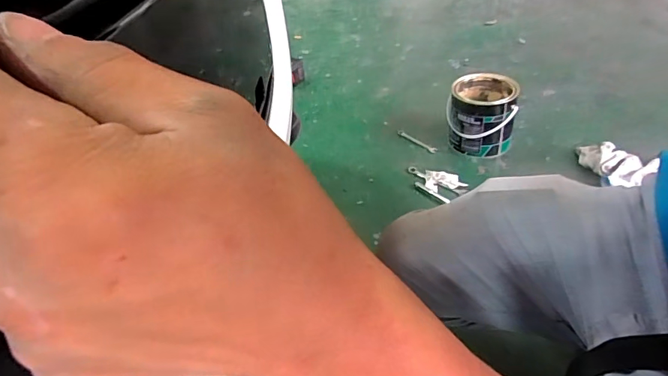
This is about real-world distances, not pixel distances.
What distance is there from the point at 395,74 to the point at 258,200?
1.551 meters

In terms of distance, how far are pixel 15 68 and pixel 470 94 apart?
1189 millimetres

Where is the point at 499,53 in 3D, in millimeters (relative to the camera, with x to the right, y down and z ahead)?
(593, -481, 1633)

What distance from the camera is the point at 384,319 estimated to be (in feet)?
0.417

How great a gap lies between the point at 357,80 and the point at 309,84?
0.559ft

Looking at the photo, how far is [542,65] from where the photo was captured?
1.520m

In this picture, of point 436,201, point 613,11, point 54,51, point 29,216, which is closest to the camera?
point 29,216

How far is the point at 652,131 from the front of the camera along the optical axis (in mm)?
1173

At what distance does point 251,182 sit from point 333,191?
1009mm

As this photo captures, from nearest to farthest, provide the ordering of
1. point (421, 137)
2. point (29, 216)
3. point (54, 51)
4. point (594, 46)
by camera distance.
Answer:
point (29, 216) → point (54, 51) → point (421, 137) → point (594, 46)

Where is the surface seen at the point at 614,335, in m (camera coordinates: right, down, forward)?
(0.250, 0.132, 0.408)

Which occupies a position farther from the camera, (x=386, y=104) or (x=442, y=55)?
(x=442, y=55)

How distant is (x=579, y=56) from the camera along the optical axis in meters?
1.530

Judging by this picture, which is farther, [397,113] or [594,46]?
[594,46]

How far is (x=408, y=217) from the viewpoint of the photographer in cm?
64.2

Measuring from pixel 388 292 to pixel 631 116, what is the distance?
4.420 ft

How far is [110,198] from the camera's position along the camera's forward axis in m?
0.087

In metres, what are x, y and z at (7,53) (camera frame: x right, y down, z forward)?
(-0.084, -0.035, 0.118)

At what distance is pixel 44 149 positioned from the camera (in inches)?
3.36

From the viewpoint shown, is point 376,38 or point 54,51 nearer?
point 54,51

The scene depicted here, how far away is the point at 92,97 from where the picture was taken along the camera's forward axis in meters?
0.117

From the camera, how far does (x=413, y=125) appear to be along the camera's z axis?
1.371 metres

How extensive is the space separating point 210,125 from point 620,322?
1.434 feet
